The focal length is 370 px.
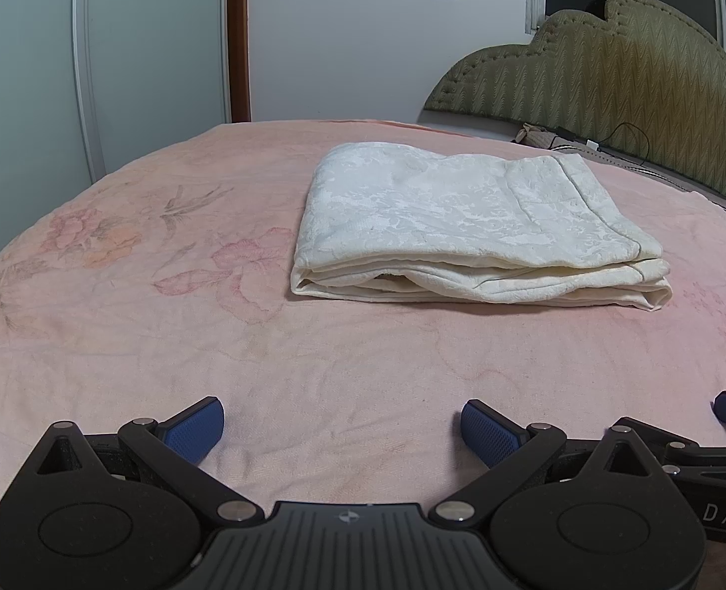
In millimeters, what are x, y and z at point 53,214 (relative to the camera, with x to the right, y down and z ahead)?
(-316, -89, 275)

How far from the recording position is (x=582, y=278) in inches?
8.16

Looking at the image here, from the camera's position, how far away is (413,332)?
0.625 ft

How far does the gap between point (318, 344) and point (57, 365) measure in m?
0.142

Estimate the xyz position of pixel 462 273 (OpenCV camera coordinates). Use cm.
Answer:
(5.5, -1.2, 20.0)

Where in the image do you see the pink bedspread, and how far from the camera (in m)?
(153, 331), 0.174 m

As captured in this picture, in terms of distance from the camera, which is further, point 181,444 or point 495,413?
point 495,413

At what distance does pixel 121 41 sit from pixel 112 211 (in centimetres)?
85.4

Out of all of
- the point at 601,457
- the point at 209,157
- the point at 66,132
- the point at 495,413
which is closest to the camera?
the point at 601,457

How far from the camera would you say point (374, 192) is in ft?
0.871

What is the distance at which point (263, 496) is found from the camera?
0.113m

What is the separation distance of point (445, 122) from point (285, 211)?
1.303 metres

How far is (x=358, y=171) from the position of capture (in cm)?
28.8

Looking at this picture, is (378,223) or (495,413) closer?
(495,413)

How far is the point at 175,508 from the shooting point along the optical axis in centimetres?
5.3

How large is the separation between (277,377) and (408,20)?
1526 mm

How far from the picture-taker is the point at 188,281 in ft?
0.693

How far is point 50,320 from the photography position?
165 millimetres
